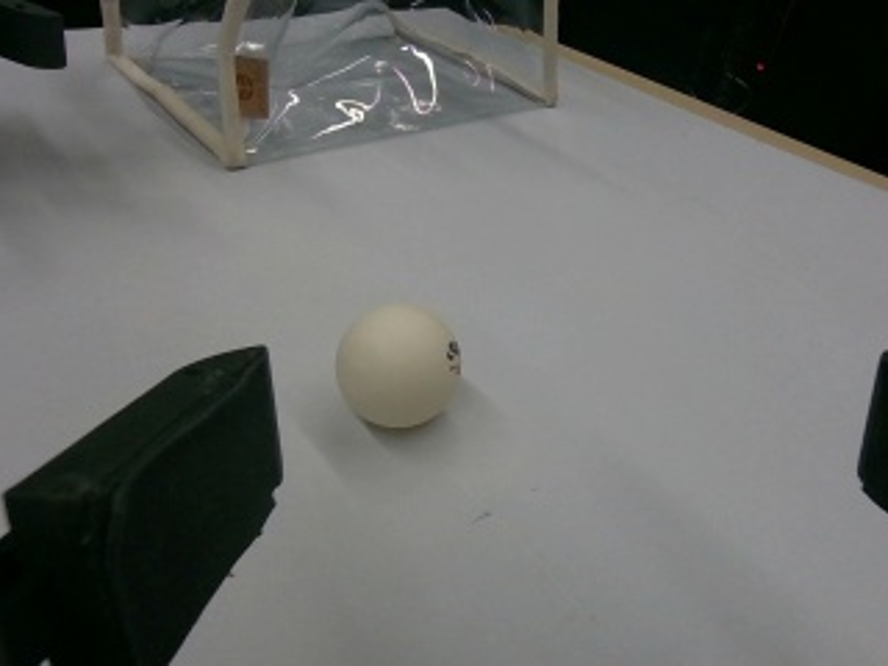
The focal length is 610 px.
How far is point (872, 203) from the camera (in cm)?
39.2
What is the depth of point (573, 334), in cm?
25.2
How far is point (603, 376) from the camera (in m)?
0.235
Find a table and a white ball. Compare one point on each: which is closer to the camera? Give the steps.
Table: at (706, 278), depth ≈ 29.9 cm
White ball: at (398, 364), depth ≈ 17.9 cm
Compare the depths: 17.9 < 29.9
Closer: white ball
